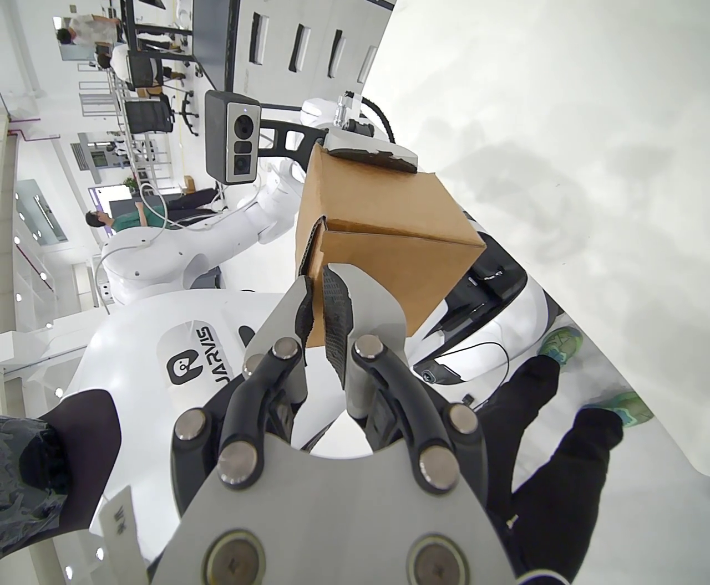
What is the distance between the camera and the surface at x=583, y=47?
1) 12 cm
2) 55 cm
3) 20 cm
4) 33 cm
4) 33 cm
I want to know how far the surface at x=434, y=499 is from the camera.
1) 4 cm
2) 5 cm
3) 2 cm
2) 5 cm
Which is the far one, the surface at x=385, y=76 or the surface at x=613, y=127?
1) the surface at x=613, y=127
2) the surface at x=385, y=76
2) the surface at x=385, y=76
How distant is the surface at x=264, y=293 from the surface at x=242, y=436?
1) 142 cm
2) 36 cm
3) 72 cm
2) 36 cm
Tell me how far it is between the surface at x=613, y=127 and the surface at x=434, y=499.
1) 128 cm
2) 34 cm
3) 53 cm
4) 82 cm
3) 53 cm
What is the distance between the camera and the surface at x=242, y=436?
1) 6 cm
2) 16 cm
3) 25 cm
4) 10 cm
1) 6 cm
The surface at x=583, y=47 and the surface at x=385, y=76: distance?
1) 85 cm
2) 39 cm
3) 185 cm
2) 39 cm
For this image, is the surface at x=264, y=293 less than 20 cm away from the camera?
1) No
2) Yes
1) No
